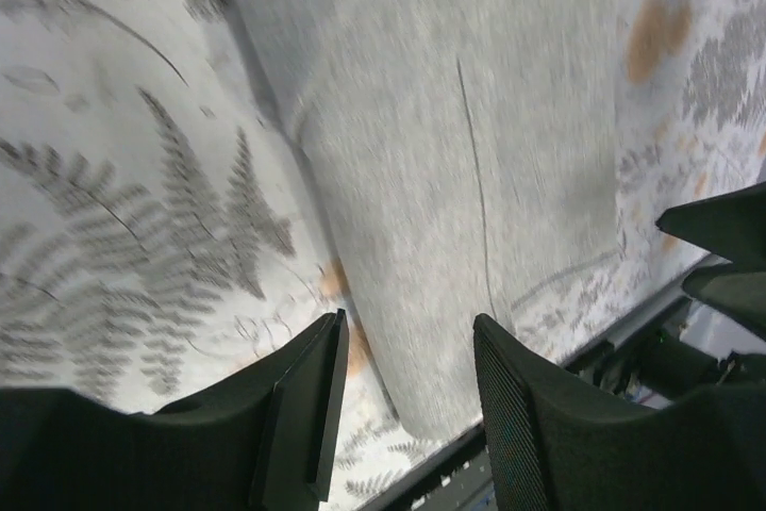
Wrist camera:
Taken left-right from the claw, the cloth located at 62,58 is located 8.2 centimeters left.
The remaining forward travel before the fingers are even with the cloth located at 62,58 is 2.5 centimeters.
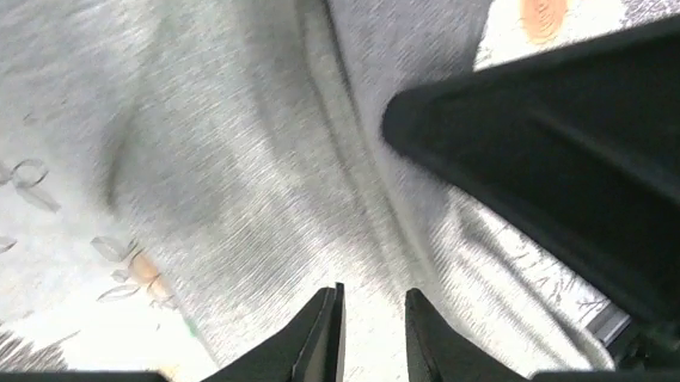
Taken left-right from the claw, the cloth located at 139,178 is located 6.8 centimeters left.
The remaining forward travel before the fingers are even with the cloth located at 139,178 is 2.5 centimeters.
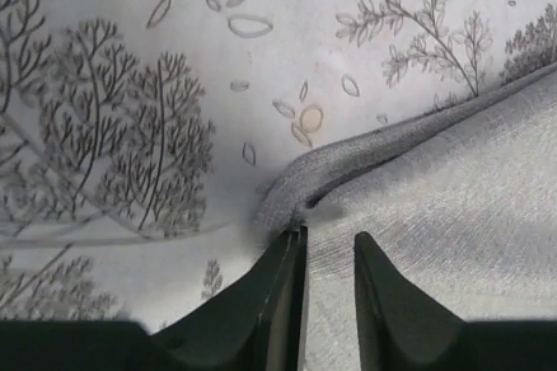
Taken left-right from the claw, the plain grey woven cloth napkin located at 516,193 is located 7.6 centimeters right.
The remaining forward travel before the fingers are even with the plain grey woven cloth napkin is 5.3 centimeters.
